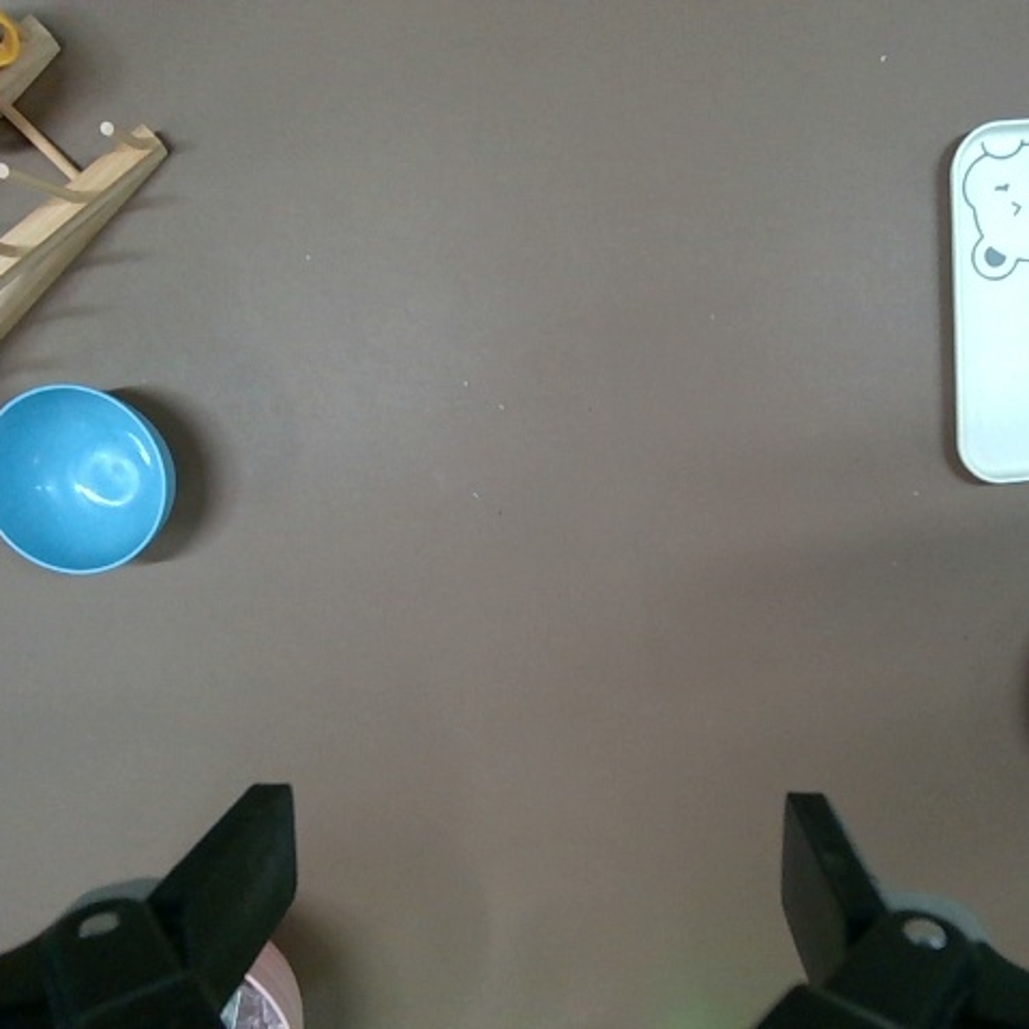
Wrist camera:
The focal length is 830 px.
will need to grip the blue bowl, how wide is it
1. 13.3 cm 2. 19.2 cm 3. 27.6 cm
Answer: 1. 13.3 cm
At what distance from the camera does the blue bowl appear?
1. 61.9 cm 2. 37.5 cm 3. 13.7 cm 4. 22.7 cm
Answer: 1. 61.9 cm
